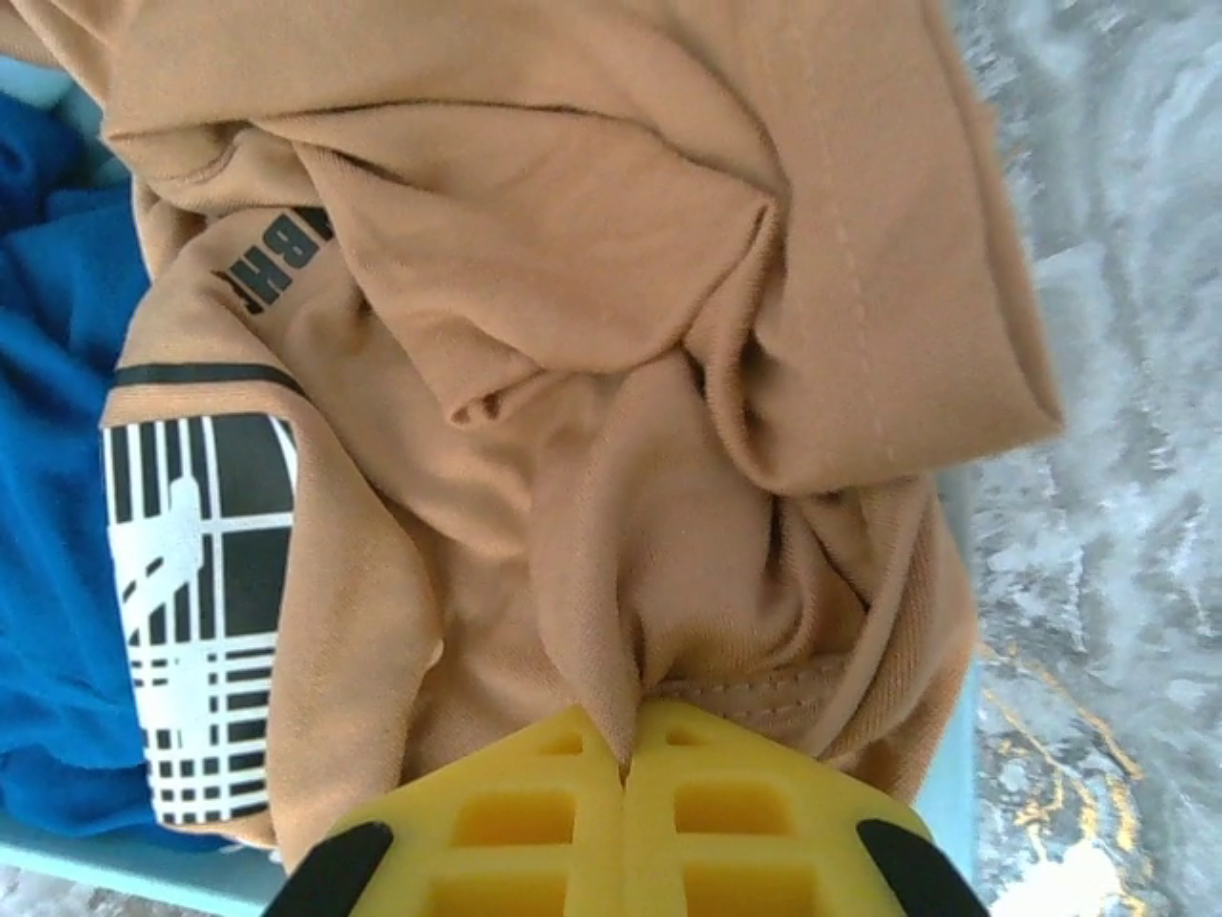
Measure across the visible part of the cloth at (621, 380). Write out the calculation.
Actual size: about 12.3 cm
Endpoints: (108, 438), (1040, 334)
Size in pixels = sqrt((1040 - 108)^2 + (438 - 334)^2) = 938 px
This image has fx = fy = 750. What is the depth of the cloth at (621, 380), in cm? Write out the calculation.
Depth = focal length * actual size / size in pixels = 750 * 12.3 / 938 = 9.8 cm
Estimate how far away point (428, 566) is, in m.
0.114
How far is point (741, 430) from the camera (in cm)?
9.3
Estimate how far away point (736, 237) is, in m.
0.090
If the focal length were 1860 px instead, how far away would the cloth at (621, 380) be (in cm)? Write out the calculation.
Depth = focal length * actual size / size in pixels = 1860 * 12.3 / 938 = 24.4 cm
